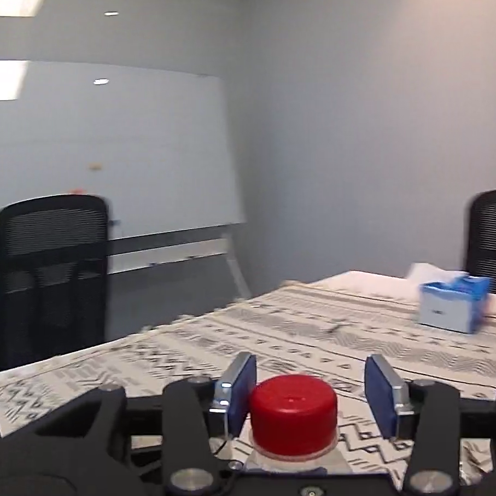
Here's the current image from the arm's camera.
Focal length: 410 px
Would a sleeve tailored to the tissue box @ (453, 304) be too loose on the red cap @ (292, 408)?
[1] no [2] yes
2
If both sat the same distance from one lamp, which of the red cap @ (292, 408) or the tissue box @ (453, 304) would cast the larger shadow?
[1] the tissue box [2] the red cap
1
